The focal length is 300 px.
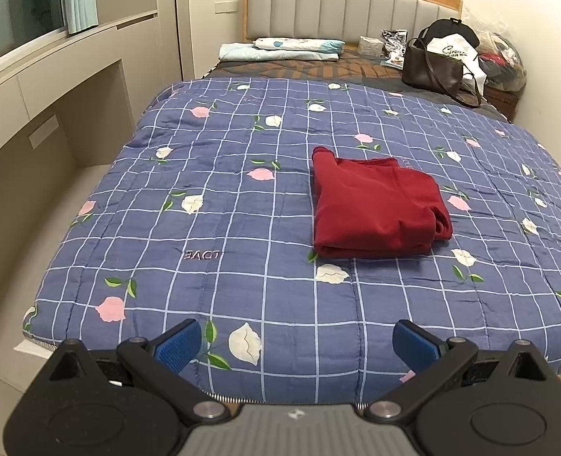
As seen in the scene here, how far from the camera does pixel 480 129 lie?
0.863m

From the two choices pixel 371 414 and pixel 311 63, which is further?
pixel 311 63

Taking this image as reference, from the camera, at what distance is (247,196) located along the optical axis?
56.4 centimetres

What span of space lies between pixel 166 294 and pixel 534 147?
129.7 centimetres

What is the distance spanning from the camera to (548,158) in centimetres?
78.0

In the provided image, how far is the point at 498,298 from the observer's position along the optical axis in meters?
0.393

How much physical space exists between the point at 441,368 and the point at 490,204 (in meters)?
0.673

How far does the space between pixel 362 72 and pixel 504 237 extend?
113.4cm

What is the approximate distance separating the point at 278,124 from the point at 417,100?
58.2 cm

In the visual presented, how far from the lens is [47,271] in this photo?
0.430 metres

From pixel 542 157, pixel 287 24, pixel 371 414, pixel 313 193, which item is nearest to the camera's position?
pixel 371 414

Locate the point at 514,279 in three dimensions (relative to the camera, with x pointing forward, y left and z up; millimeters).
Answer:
(419, -425, -86)

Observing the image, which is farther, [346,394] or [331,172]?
[331,172]

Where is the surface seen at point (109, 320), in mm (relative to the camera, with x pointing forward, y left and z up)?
(369, 249, -127)

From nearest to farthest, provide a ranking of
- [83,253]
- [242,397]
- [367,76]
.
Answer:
[242,397], [83,253], [367,76]

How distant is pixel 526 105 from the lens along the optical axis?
1581 millimetres

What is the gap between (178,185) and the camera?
0.588 meters

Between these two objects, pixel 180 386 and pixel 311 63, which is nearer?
pixel 180 386

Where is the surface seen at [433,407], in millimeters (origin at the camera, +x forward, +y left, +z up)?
(53, -35, -40)

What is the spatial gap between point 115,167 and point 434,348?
28.99 inches

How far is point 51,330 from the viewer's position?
0.349 metres

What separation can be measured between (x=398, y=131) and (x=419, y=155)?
0.117 meters

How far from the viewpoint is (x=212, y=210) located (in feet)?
1.753
